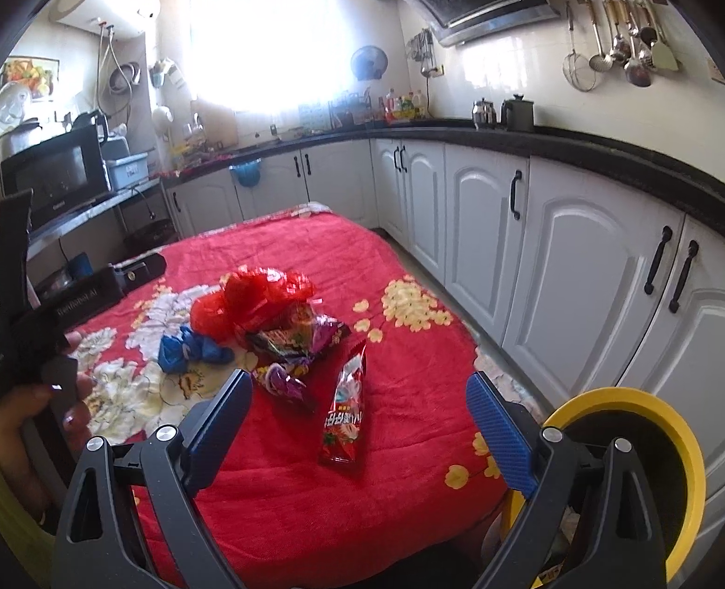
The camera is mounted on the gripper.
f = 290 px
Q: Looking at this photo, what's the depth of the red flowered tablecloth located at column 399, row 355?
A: Approx. 255 millimeters
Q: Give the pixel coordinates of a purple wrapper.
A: column 287, row 383
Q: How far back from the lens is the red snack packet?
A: Approx. 190 millimeters
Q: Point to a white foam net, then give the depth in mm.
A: White foam net not found
